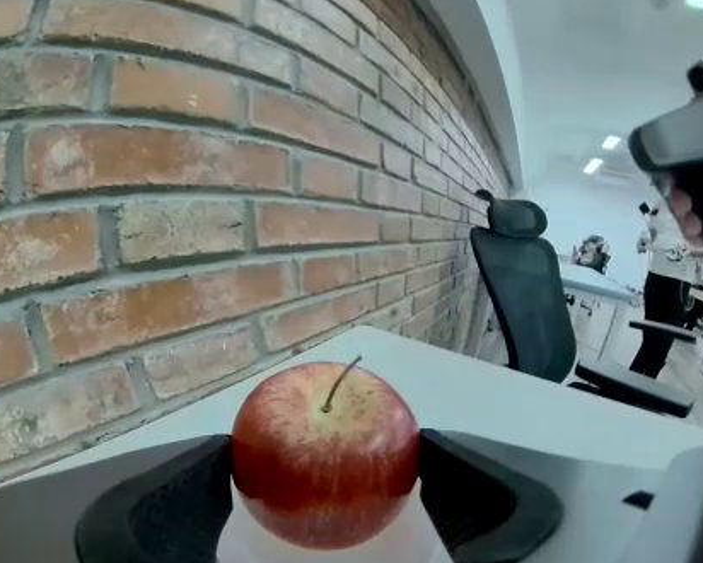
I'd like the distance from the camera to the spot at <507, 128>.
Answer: Around 1.078 m.
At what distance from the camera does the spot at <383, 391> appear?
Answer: Around 0.083 m.
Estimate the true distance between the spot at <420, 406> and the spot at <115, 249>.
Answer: Around 0.277 m.
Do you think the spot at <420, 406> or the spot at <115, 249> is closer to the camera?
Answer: The spot at <115, 249>.
